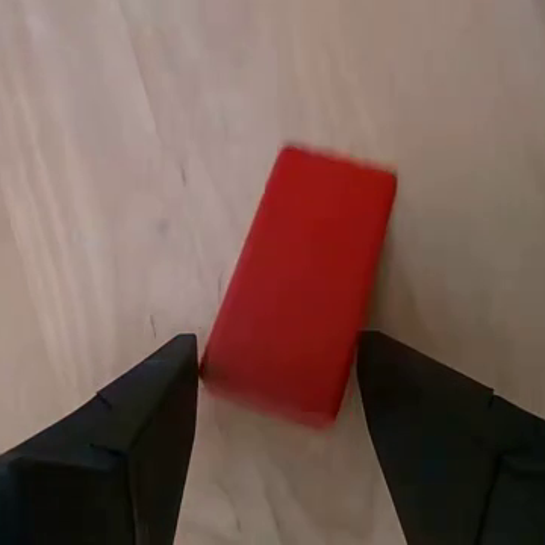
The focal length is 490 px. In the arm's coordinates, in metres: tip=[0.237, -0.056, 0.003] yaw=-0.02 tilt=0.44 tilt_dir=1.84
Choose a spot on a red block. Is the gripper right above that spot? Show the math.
Red block: at (297, 276)
Where the gripper would land: (277, 363)
Offset right in the picture ≈ 0.005 m
Offset up in the picture ≈ 0.019 m
Picture right, in the arm's axes = (cos(yaw), sin(yaw)) = (cos(-0.02), sin(-0.02)) = (1.000, -0.020)
Picture up, in the arm's axes = (-sin(yaw), cos(yaw)) = (0.020, 1.000)
Move = offset right * picture right + offset up * picture up = 0.005 * (1.000, -0.020) + 0.019 * (0.020, 1.000) = (0.005, 0.019) m
Target = tip + move = (0.237, -0.056) + (0.005, 0.019) = (0.242, -0.037) m
Length of the move = sqrt(0.005^2 + 0.019^2) = 0.01965 m
Lined up (within 0.02 m)? 0.01965 < 0.02, so yes
